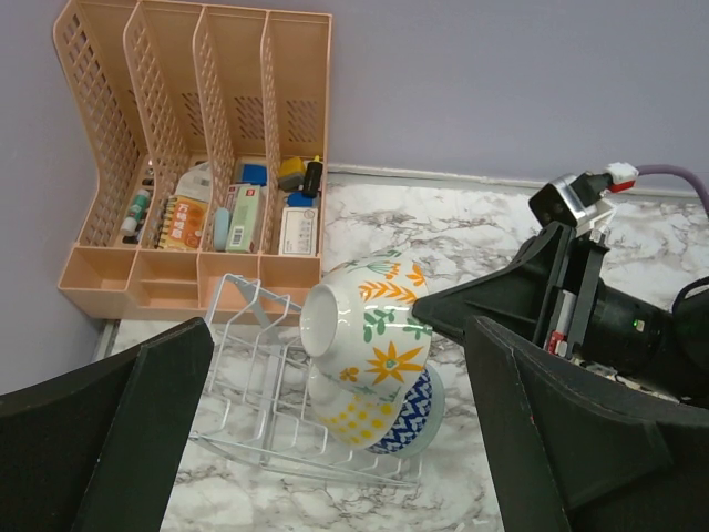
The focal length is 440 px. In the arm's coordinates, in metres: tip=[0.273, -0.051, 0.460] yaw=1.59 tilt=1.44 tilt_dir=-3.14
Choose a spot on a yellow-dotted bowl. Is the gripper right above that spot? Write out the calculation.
Yellow-dotted bowl: pixel (349, 419)
Going straight down, the gripper lands at: (323, 482)
Gap right in the image ≈ 0.023 m
Gap up in the image ≈ 0.037 m
Image right, in the arm's axes = (cos(yaw), sin(yaw)) = (cos(1.59), sin(1.59)) = (-0.019, 1.000)
Image up, in the arm's axes = (-sin(yaw), cos(yaw)) = (-1.000, -0.019)
Move = gap right × image right + gap up × image up = 0.023 × (-0.019, 1.000) + 0.037 × (-1.000, -0.019) = (-0.037, 0.022) m
Target = tip + move = (0.273, -0.051) + (-0.037, 0.022) = (0.236, -0.029) m
Distance to move = √((-0.037)² + 0.022²) = 0.043 m
Lined up (within 0.02 m)? 0.043 ≥ 0.02, so no
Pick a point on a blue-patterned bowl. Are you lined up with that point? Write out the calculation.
Blue-patterned bowl: pixel (408, 419)
Going straight down, the gripper lands at: (323, 482)
Gap right in the image ≈ 0.082 m
Gap up in the image ≈ 0.040 m
Image right, in the arm's axes = (cos(yaw), sin(yaw)) = (cos(1.59), sin(1.59)) = (-0.019, 1.000)
Image up, in the arm's axes = (-sin(yaw), cos(yaw)) = (-1.000, -0.019)
Move = gap right × image right + gap up × image up = 0.082 × (-0.019, 1.000) + 0.040 × (-1.000, -0.019) = (-0.042, 0.081) m
Target = tip + move = (0.273, -0.051) + (-0.042, 0.081) = (0.231, 0.030) m
Distance to move = √((-0.042)² + 0.081²) = 0.091 m
Lined up (within 0.02 m)? 0.091 ≥ 0.02, so no
